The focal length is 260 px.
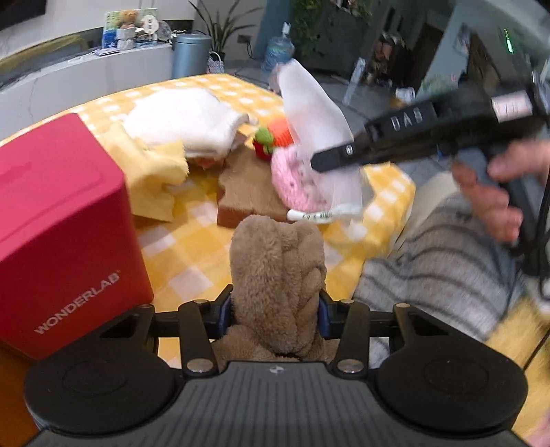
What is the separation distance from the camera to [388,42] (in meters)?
3.391

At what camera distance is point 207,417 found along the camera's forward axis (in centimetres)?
4.6

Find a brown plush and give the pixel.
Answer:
(276,265)

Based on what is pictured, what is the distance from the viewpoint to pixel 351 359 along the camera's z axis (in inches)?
2.39

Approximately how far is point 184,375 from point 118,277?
9.1cm

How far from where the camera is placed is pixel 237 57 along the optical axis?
1977mm

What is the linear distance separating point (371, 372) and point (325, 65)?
3.175m

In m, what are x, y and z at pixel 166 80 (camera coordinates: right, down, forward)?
(-0.740, -1.001, 1.395)

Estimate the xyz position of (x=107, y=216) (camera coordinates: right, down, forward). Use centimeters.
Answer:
(-7.4, -0.6, 9.5)

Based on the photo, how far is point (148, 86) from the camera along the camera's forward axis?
1.453 feet

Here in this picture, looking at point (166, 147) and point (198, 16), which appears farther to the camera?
point (198, 16)

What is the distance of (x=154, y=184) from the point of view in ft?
0.612

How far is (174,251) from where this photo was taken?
8.36 inches

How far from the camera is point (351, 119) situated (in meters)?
1.781

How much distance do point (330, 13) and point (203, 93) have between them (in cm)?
271.0

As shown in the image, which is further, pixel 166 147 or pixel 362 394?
pixel 166 147

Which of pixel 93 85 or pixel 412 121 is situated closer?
pixel 412 121

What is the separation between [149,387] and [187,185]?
24.3 cm
